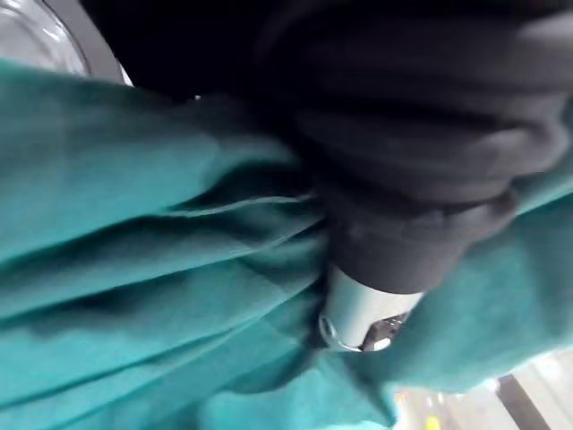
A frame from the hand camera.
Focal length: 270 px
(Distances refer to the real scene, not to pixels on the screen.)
Let me check the distance from pixel (x=519, y=74) to pixel (x=104, y=322). -> It's about 4.9in.
How far away does pixel (x=64, y=139) sit from the point where this was shot? -> The depth is 2.8in.
Checking: how far is pixel (x=130, y=348) from my camera right now? -> Estimated at 3.1in.
